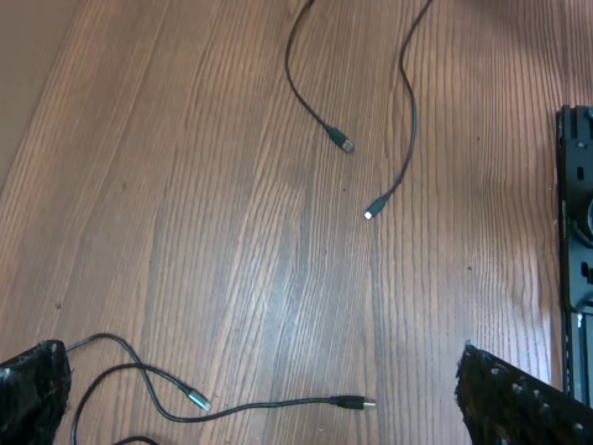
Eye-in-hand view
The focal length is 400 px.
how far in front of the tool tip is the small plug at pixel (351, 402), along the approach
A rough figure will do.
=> About 9 inches
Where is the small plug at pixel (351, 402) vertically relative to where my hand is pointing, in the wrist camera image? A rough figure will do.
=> 12 inches down
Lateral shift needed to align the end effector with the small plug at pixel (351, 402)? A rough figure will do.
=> 3 inches right
